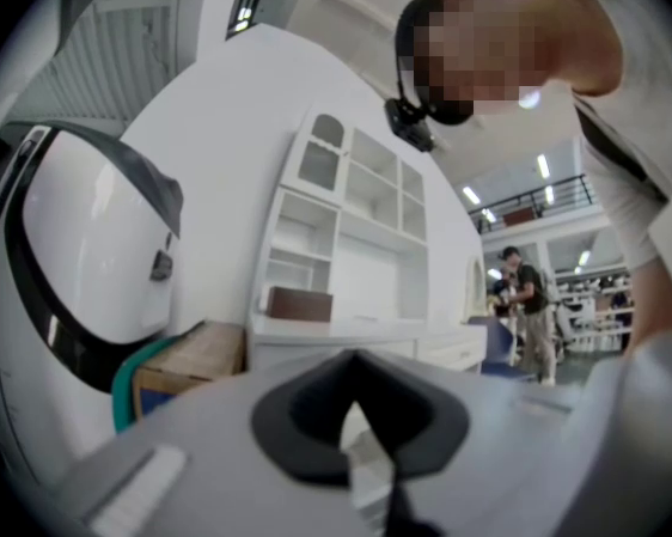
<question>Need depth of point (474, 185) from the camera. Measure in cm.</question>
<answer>525.9 cm</answer>
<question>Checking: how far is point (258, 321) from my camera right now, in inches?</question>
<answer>16.6 in</answer>
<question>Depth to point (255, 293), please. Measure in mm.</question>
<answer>614 mm</answer>
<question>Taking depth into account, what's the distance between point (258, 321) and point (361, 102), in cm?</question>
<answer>209.5 cm</answer>
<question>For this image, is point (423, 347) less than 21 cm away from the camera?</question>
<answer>No</answer>
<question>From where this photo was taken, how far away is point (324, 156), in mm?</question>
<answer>813 mm</answer>
